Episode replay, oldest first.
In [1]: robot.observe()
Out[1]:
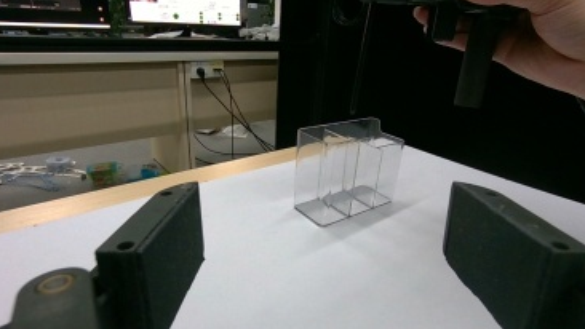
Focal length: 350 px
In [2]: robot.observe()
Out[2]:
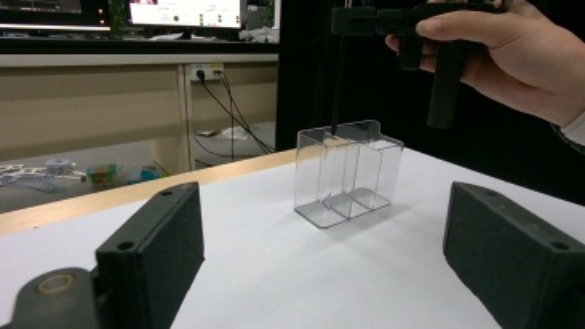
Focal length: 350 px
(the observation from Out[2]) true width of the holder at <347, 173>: 13.2 cm
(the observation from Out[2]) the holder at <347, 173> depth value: 38.9 cm
